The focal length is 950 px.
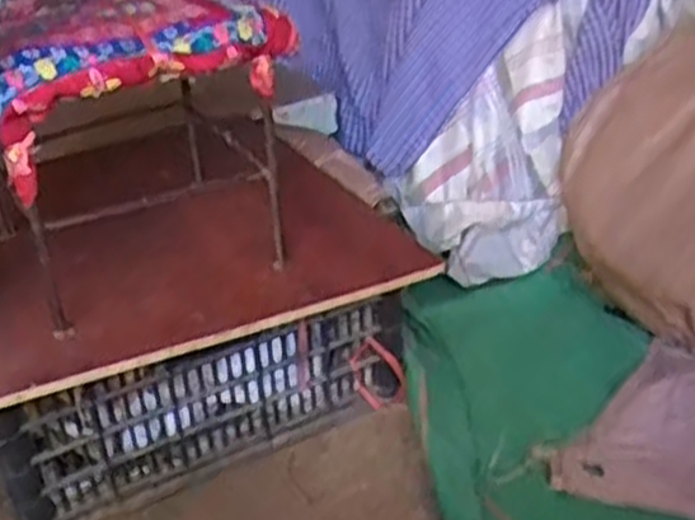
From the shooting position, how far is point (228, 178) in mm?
1144

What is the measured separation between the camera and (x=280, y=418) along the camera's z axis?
116.9cm

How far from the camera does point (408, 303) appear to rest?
4.514ft

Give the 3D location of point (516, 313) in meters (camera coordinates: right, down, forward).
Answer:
(0.253, 0.080, 1.424)

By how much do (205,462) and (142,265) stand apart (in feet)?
0.832

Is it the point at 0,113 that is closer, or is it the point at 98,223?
the point at 0,113

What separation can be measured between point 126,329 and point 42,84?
0.764 feet

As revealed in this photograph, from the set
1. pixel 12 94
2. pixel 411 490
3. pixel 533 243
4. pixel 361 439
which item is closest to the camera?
pixel 12 94

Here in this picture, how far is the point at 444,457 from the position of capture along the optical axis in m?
1.112

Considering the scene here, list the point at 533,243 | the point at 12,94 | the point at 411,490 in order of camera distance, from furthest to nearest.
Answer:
the point at 533,243 > the point at 411,490 > the point at 12,94

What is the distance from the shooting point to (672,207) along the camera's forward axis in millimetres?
1273

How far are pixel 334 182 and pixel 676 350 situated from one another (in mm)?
547

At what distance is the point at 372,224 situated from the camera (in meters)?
1.059

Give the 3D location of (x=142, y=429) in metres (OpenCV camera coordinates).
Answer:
(-0.230, 0.190, 1.069)

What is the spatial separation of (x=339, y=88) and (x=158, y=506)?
2.294 ft

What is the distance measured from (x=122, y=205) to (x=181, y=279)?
158mm

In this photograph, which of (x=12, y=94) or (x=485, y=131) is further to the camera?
(x=485, y=131)

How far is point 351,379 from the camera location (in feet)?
3.971

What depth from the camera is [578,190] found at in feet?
4.649

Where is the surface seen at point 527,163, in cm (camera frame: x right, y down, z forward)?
(27.5, -14.7, 145.8)

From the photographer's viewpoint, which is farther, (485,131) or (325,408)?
(485,131)

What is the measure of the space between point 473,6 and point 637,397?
57.6 cm

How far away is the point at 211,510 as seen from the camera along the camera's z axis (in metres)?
1.070
